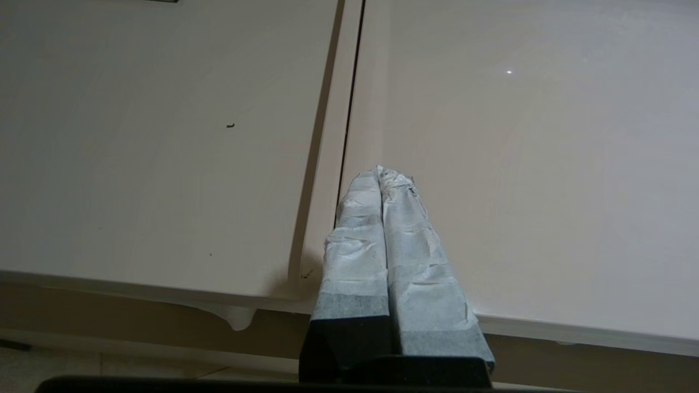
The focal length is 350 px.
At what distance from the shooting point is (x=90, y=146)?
235 mm

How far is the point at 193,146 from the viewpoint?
23.4 centimetres

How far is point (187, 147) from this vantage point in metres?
0.23

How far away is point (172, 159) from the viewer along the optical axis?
0.23 m

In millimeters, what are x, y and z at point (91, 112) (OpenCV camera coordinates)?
(-186, -62, 248)

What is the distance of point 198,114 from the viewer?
246mm

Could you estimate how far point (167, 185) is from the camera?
22.0 cm

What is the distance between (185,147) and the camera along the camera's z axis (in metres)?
0.23

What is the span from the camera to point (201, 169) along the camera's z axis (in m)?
0.23

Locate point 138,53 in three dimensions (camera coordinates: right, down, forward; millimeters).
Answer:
(-169, -115, 275)

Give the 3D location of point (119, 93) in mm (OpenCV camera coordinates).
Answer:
(-172, -78, 256)

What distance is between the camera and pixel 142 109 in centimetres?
24.8
